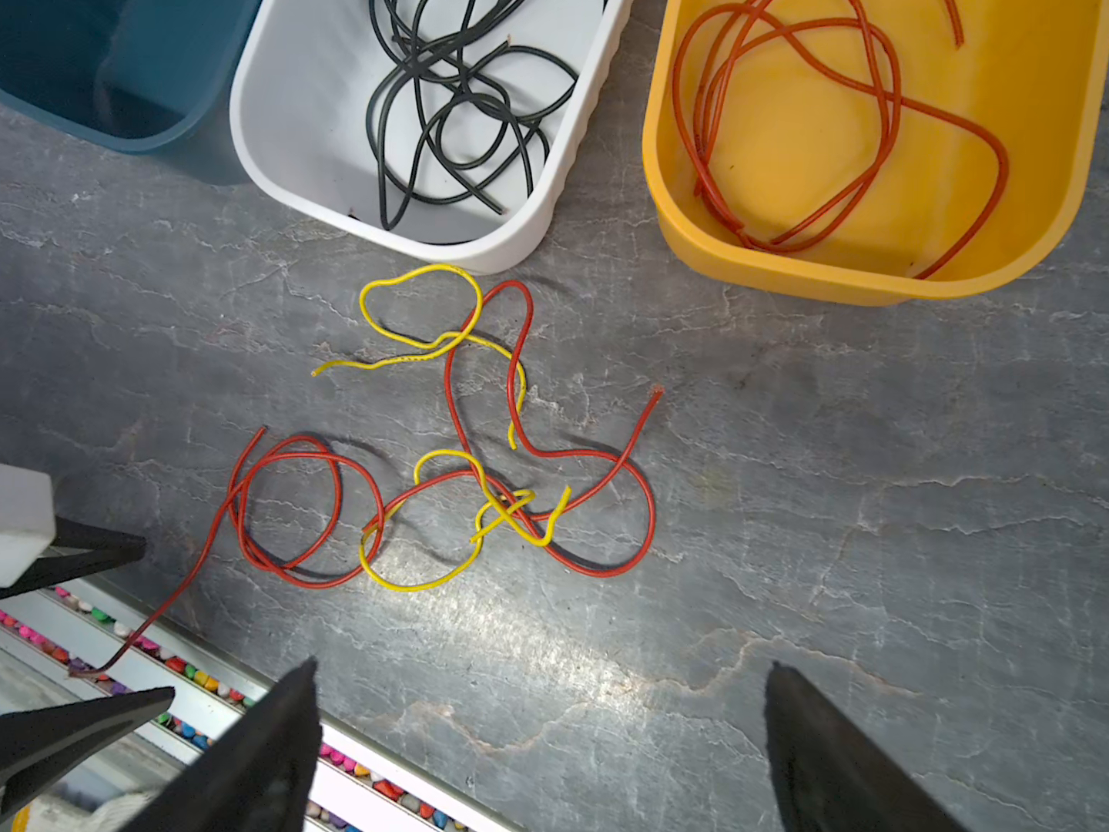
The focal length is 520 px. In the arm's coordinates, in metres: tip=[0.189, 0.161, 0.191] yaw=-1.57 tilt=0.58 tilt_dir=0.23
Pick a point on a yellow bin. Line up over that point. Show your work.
Yellow bin: at (1027, 70)
Going straight down, the gripper lands at: (585, 539)
Offset right in the picture: about 0.197 m
Offset up in the picture: about 0.197 m
Picture right, in the arm's axes = (cos(yaw), sin(yaw)) = (cos(-1.57), sin(-1.57)) = (0.001, -1.000)
Picture up, in the arm's axes = (-sin(yaw), cos(yaw)) = (1.000, 0.001)
Move = offset right * picture right + offset up * picture up = 0.197 * (0.001, -1.000) + 0.197 * (1.000, 0.001) = (0.197, -0.197) m
New position = tip + move = (0.189, 0.161) + (0.197, -0.197) = (0.386, -0.036) m
Length of the move = sqrt(0.197^2 + (-0.197)^2) = 0.279 m
Lined up to begin with (within 0.02 m)? 0.279 >= 0.02, so no
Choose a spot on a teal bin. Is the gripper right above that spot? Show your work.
Teal bin: at (103, 41)
Going straight down, the gripper lands at: (585, 539)
Offset right in the picture: about -0.298 m
Offset up in the picture: about 0.284 m
Picture right, in the arm's axes = (cos(yaw), sin(yaw)) = (cos(-1.57), sin(-1.57)) = (0.001, -1.000)
Picture up, in the arm's axes = (-sin(yaw), cos(yaw)) = (1.000, 0.001)
Move = offset right * picture right + offset up * picture up = -0.298 * (0.001, -1.000) + 0.284 * (1.000, 0.001) = (0.284, 0.298) m
New position = tip + move = (0.189, 0.161) + (0.284, 0.298) = (0.473, 0.459) m
Length of the move = sqrt(0.284^2 + 0.298^2) = 0.412 m
Lined up (within 0.02 m)? 0.412 >= 0.02, so no
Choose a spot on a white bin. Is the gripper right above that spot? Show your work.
White bin: at (313, 64)
Going straight down, the gripper lands at: (585, 539)
Offset right in the picture: about -0.141 m
Offset up in the picture: about 0.237 m
Picture right, in the arm's axes = (cos(yaw), sin(yaw)) = (cos(-1.57), sin(-1.57)) = (0.001, -1.000)
Picture up, in the arm's axes = (-sin(yaw), cos(yaw)) = (1.000, 0.001)
Move = offset right * picture right + offset up * picture up = -0.141 * (0.001, -1.000) + 0.237 * (1.000, 0.001) = (0.237, 0.141) m
New position = tip + move = (0.189, 0.161) + (0.237, 0.141) = (0.426, 0.302) m
Length of the move = sqrt(0.237^2 + 0.141^2) = 0.276 m
Lined up (within 0.02 m)? 0.276 >= 0.02, so no
